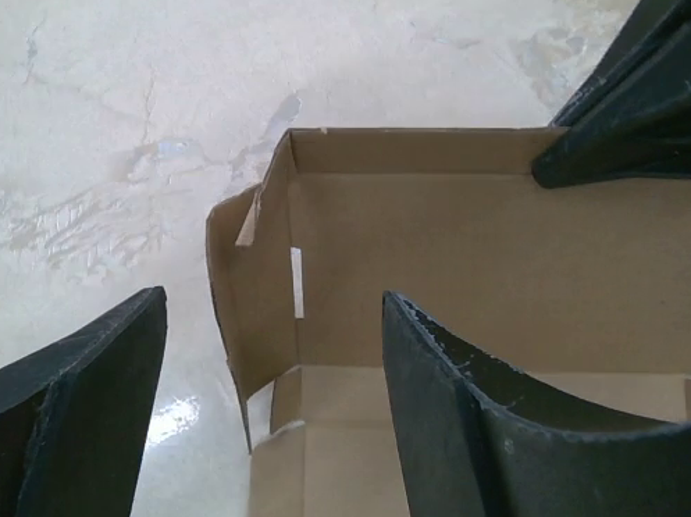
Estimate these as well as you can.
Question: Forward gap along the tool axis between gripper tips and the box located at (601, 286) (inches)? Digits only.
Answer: 1.9

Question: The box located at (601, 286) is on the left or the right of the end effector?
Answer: right

